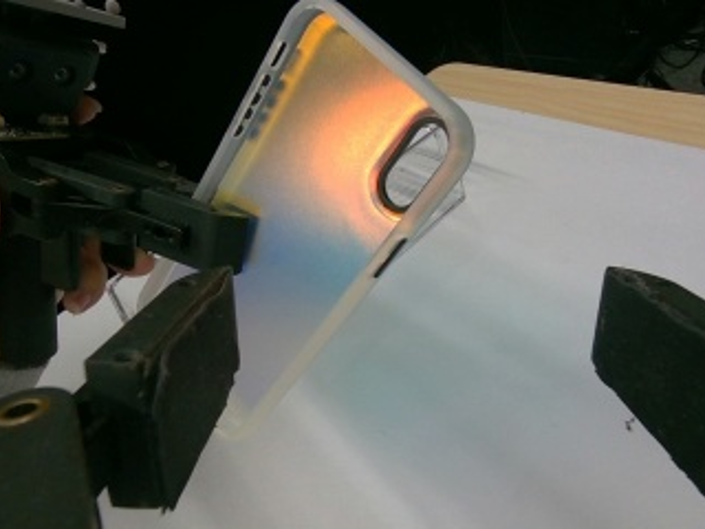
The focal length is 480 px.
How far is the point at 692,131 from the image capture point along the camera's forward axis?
14.62 inches

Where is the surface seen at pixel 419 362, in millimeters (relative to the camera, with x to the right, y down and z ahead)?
(41, 60, 291)

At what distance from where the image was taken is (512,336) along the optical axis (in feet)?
0.919

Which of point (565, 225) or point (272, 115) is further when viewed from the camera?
point (565, 225)

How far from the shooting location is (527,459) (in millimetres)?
229

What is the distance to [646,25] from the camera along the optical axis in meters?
1.465

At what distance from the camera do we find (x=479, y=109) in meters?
0.473

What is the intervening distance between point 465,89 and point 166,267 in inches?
17.87

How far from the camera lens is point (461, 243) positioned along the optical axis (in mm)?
349

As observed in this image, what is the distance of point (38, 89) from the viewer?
0.197 m

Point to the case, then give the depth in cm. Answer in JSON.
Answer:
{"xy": [327, 208], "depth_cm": 15.5}

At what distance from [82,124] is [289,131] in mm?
127

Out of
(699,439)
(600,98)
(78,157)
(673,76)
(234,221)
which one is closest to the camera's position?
(699,439)

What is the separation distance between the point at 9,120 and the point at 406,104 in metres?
0.162

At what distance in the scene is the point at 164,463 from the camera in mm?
64

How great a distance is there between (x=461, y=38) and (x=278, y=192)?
4.842 ft

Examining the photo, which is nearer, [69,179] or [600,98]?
[69,179]

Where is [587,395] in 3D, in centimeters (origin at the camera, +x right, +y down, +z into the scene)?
(12.1, 6.7, 24.0)
